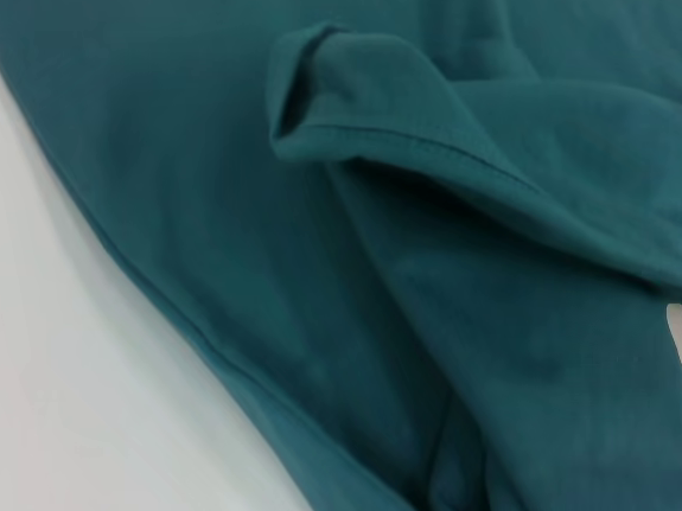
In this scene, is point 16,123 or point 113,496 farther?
point 16,123

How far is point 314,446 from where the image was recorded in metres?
0.208

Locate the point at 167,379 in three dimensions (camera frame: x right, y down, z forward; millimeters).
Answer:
(-51, 37, 212)

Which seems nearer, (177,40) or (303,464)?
(303,464)

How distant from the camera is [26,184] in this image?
231 mm

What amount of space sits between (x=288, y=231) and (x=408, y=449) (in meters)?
0.080

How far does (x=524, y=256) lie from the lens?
23.3cm

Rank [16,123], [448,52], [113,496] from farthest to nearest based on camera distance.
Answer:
[448,52], [16,123], [113,496]

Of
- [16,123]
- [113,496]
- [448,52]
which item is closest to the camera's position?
[113,496]

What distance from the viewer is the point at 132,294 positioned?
221 millimetres

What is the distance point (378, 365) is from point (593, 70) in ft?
0.589

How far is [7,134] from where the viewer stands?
9.38 inches

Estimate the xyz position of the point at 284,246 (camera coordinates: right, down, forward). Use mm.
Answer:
(-19, -3, 240)

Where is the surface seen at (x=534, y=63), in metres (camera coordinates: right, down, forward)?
(0.082, -0.082, 0.313)

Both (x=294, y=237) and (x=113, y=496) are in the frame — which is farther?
(x=294, y=237)

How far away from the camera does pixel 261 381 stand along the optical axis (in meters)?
0.214

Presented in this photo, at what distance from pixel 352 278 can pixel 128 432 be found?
0.084m

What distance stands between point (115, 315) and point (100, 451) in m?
0.041

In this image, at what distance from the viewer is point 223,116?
260 mm

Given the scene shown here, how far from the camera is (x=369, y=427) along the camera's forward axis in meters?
0.217

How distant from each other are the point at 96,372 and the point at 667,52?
0.291 meters

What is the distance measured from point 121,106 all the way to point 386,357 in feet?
0.414

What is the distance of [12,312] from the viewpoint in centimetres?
20.9
